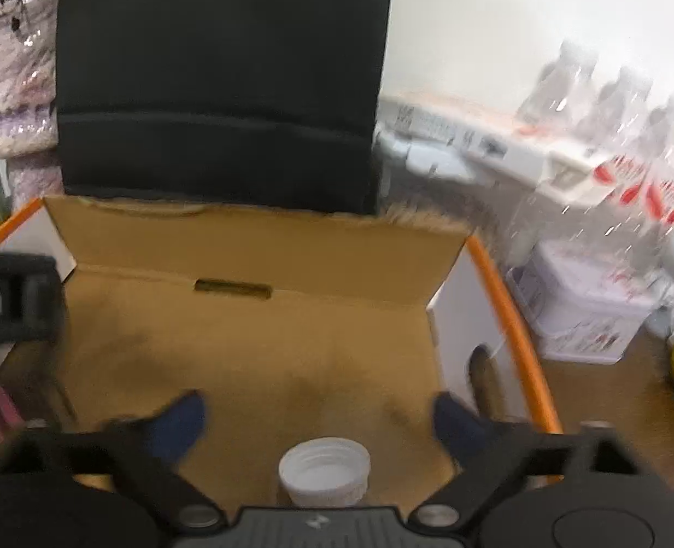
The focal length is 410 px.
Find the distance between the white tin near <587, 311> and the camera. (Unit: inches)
10.0 in

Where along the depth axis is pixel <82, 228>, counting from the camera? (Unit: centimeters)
26.8 cm

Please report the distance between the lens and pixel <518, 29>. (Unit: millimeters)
277 mm

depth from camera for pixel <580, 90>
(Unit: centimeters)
27.3 cm

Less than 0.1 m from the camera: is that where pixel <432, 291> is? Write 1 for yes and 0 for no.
0

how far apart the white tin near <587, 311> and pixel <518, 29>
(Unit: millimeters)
238 mm

